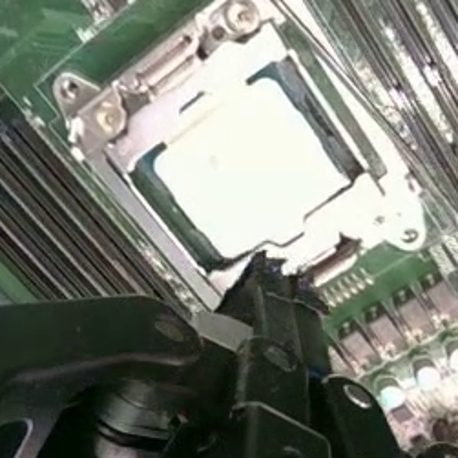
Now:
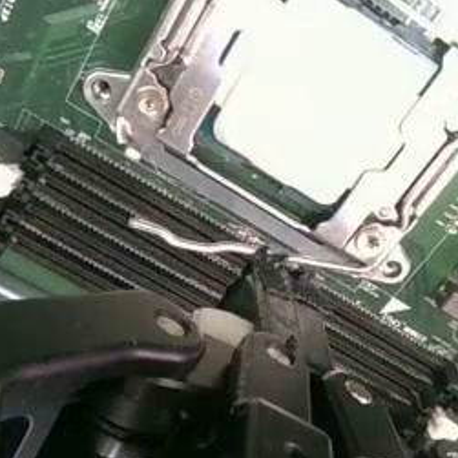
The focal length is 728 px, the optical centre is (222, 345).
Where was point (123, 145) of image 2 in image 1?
[71, 143]
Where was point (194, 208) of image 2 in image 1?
[114, 218]
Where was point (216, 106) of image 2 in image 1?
[163, 144]
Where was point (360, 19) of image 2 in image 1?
[302, 122]
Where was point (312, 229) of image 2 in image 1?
[208, 273]
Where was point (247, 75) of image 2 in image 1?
[197, 130]
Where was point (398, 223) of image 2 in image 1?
hidden
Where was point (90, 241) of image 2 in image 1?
[11, 212]
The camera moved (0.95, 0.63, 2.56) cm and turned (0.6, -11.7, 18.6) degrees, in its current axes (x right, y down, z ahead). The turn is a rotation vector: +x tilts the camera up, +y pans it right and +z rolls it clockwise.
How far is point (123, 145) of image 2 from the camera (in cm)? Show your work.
Same point in image 1: (71, 143)
Lens distortion: small
Without the rotation = (71, 143) rotated by (-0.6, 11.7, -18.6) degrees = (166, 190)
Parallax in y = 190 - 145 = 45 px
Pixels from centre = 190 - 345 = -155 px
Depth = (focal length × move down - pixels from centre × move ahead) / parallax = (728 × 0.63 - (-155) × 2.56) / 45 = (458.64 - (-396.8)) / 45 = 855.44 / 45 = 19.0 cm
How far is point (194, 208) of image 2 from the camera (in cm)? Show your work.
Same point in image 1: (114, 218)
Lens distortion: small
Without the rotation = (114, 218) rotated by (-0.6, 11.7, -18.6) degrees = (228, 244)
Parallax in y = 244 - 208 = 36 px
Pixels from centre = 244 - 345 = -101 px
Depth = (focal length × move down - pixels from centre × move ahead) / parallax = (728 × 0.63 - (-101) × 2.56) / 36 = (458.64 - (-258.56)) / 36 = 717.2 / 36 = 19.9 cm
